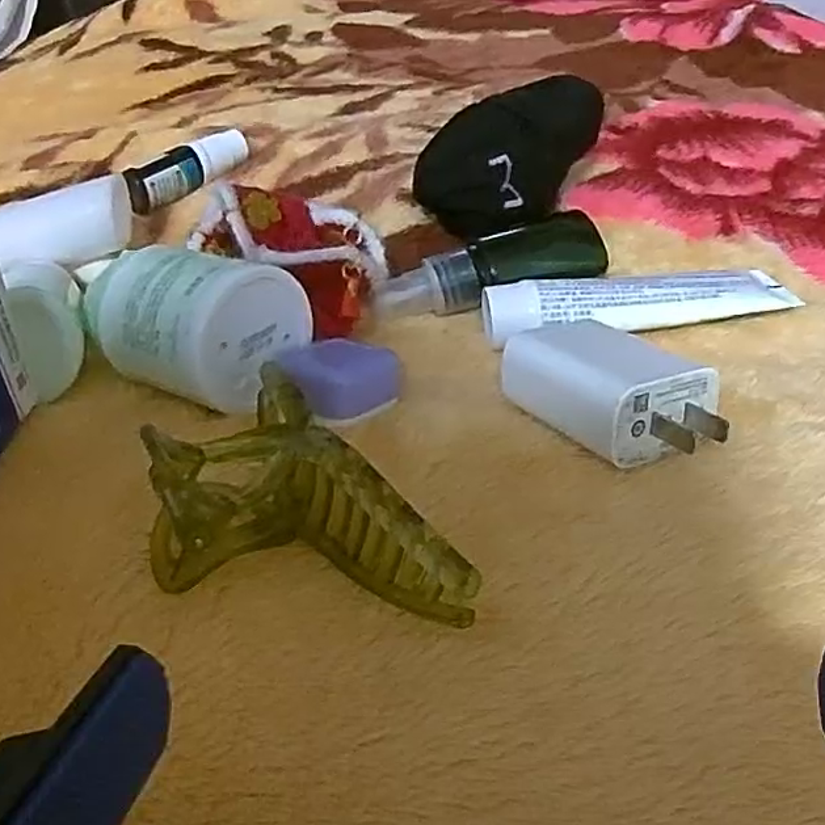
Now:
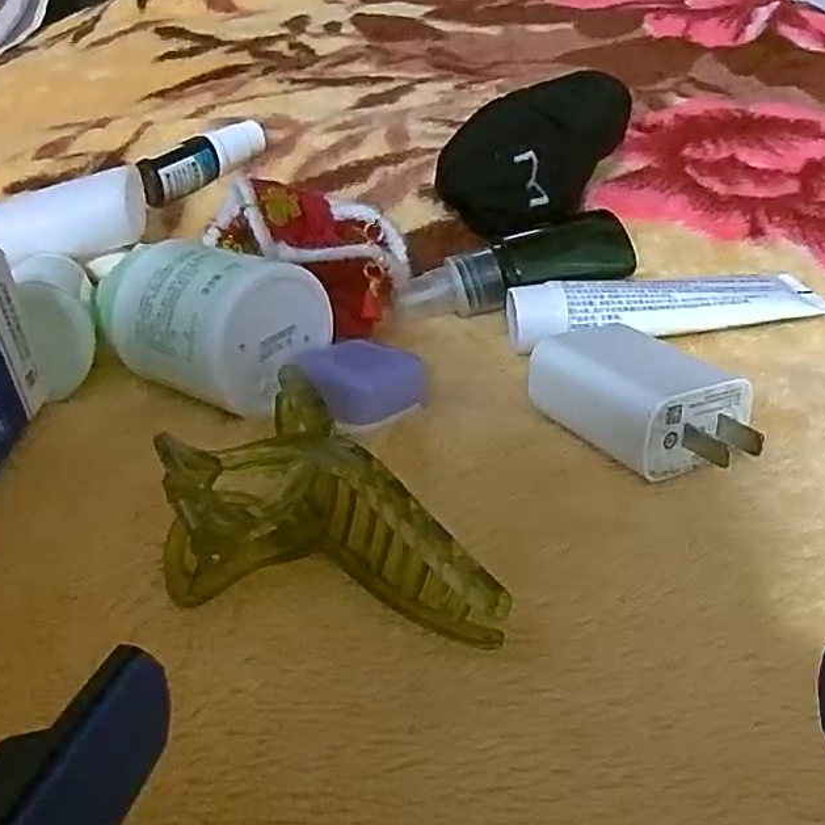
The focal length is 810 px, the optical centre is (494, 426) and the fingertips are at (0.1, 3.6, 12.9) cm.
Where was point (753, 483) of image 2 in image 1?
[719, 469]
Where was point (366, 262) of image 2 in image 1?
[344, 264]
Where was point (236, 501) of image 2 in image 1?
[219, 491]
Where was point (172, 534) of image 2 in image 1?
[157, 523]
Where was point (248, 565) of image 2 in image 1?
[229, 552]
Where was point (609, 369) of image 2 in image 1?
[580, 362]
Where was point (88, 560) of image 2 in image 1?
[75, 552]
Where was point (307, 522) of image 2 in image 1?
[286, 510]
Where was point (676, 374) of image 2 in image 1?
[645, 366]
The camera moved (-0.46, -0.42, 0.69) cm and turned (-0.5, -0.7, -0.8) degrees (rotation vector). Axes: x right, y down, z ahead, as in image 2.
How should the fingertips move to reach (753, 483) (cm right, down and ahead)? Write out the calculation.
In image 1: (719, 469)
Lens distortion: too large to triangulate
Depth by eye ≈ 19.8 cm
Right of the camera ≈ 6.6 cm
Down from the camera ≈ 1.5 cm
Offset = (right, down, depth) - fingertips = (6.6, 1.5, 19.8) - (0.1, 3.6, 12.9) = (6.5, -2.1, 6.9) cm
Is that point where the fingertips would close? no
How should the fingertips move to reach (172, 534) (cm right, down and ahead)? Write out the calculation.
In image 1: (157, 523)
Lens distortion: large, but it mostly cancels out here
With the camera's turn undone = (157, 523) rotated by (0.5, 0.7, 0.8) degrees = (168, 511)
Parallax in y = 511 - 534 = -23 px
Pixels from centre = 511 - 426 = 85 px
Depth = (focal length × move down - pixels from centre × move ahead) / parallax = (810 × (-0.42) - 85 × 0.69) / (-23) = (-340.2 - 58.65) / (-23) = -398.85 / (-23) = 17.3 cm
Right of the camera ≈ -7.4 cm
Down from the camera ≈ 2.5 cm
Offset = (right, down, depth) - fingertips = (-7.4, 2.5, 17.3) - (0.1, 3.6, 12.9) = (-7.5, -1.1, 4.4) cm
Is that point where the fingertips would close? no
